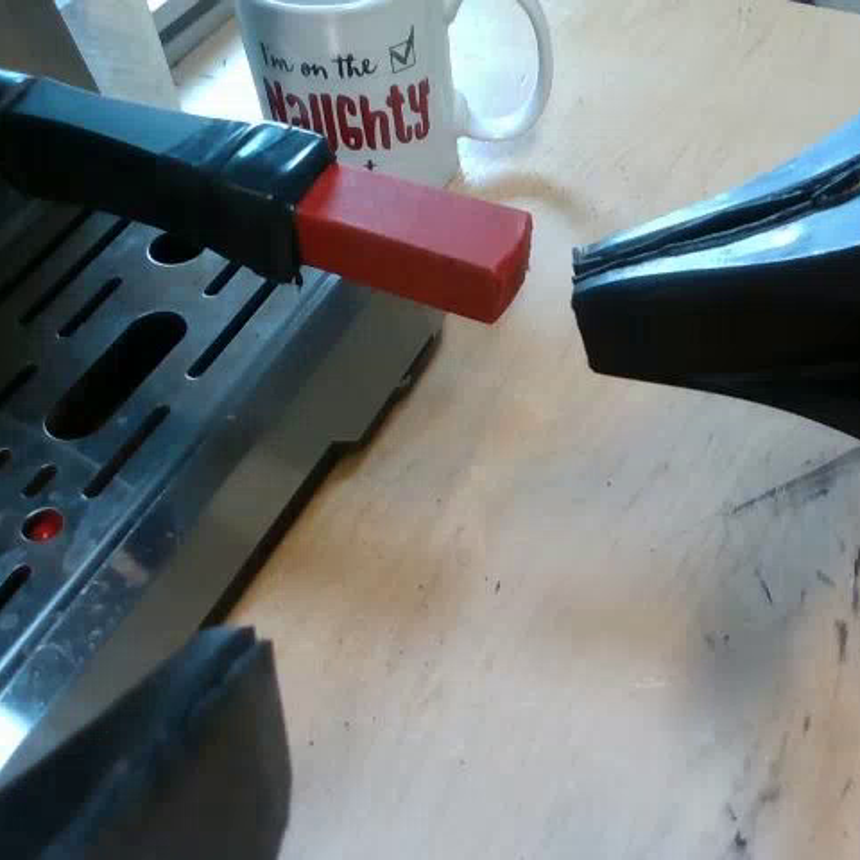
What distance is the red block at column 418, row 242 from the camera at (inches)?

approximately 8.6 in

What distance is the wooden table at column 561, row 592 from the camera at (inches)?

approximately 13.6 in

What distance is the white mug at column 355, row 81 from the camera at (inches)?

approximately 16.4 in

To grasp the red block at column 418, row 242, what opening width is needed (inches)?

approximately 0.9 in

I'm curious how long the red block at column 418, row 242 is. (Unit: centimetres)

approximately 4.8 cm

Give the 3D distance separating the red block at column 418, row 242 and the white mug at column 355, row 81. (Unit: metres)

approximately 0.228 m

